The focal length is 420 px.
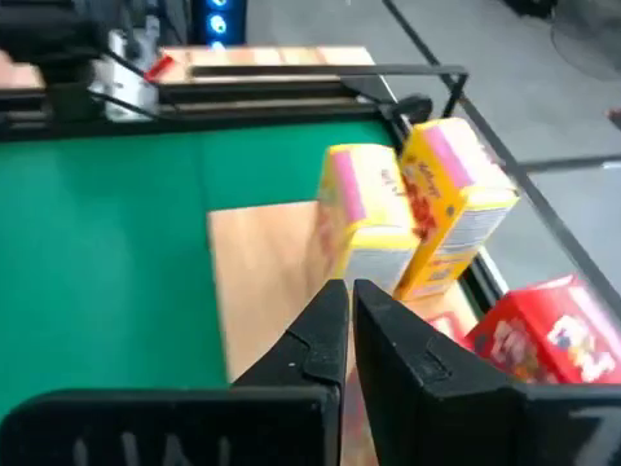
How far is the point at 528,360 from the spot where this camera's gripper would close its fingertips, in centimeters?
14.1

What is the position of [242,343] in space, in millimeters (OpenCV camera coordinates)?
(-48, 78, 299)

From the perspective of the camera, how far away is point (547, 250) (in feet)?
5.086

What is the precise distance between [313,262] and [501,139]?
6.359 ft

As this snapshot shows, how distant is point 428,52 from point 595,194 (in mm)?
1211

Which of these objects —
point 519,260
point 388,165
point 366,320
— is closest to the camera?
point 366,320

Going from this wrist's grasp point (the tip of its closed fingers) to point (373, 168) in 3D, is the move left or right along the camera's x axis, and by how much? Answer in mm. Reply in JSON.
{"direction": "right", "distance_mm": 24}

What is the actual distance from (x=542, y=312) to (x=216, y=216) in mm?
261

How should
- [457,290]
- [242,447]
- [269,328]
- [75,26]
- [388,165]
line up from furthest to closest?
[75,26] > [457,290] > [269,328] > [388,165] > [242,447]

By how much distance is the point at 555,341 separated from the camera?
0.191 m

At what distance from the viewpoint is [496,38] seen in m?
2.632

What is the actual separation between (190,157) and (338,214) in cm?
28.6

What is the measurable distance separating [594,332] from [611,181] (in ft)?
6.849

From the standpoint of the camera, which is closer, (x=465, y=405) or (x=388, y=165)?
(x=465, y=405)

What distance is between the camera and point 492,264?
0.413 m

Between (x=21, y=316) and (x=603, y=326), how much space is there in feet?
1.303

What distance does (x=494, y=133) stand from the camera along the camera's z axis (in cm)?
197.8

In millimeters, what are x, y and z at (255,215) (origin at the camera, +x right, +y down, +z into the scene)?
(-48, -15, 373)

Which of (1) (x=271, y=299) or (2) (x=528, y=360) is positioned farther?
(1) (x=271, y=299)

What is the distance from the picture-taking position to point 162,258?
0.386 meters

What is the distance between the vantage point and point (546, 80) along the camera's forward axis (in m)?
2.361

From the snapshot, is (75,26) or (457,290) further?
(75,26)

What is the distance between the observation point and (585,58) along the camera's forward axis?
2599mm

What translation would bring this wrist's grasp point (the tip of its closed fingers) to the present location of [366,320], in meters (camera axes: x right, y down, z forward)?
(-0.001, 0.000, -0.024)

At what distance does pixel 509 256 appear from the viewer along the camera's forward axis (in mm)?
1511

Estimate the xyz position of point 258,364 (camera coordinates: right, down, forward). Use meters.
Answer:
(-0.008, 0.020, 0.065)

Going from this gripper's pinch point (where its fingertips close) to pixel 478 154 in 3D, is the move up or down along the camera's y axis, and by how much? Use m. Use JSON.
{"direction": "up", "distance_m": 0.067}
